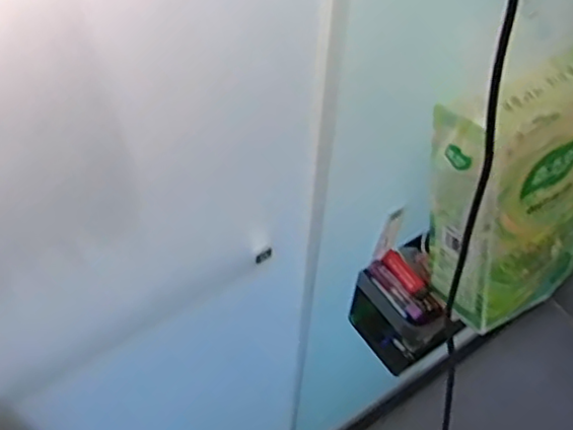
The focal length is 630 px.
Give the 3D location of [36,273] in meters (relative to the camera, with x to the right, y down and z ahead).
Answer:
(-0.527, 0.123, 1.304)

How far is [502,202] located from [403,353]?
1.140 ft

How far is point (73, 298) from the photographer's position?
1.351 metres

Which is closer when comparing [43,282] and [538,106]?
[538,106]

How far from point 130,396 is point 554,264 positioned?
1.030 metres

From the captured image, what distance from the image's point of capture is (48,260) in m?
1.315

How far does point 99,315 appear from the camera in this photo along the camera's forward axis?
1.387m

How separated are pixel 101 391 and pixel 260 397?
36.2 centimetres

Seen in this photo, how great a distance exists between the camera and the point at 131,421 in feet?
4.652

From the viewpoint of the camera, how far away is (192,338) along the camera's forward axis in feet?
4.796

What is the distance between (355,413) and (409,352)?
2.277 feet

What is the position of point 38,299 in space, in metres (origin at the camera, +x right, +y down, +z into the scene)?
(-0.524, 0.179, 1.309)

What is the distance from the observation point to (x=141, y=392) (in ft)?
4.705

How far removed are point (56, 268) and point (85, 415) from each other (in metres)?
0.336

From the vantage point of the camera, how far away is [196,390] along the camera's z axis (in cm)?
146.9

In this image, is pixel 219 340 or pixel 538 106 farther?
pixel 219 340

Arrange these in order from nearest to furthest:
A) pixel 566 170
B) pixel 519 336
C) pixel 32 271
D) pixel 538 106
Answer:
pixel 538 106
pixel 566 170
pixel 32 271
pixel 519 336

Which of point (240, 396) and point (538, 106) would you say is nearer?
point (538, 106)

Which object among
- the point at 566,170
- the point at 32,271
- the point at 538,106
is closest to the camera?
the point at 538,106

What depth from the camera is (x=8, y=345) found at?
132.8 cm

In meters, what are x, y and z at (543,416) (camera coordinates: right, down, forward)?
(0.693, 0.546, 1.756)

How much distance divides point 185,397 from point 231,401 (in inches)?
4.31

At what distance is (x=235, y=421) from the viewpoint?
58.24 inches
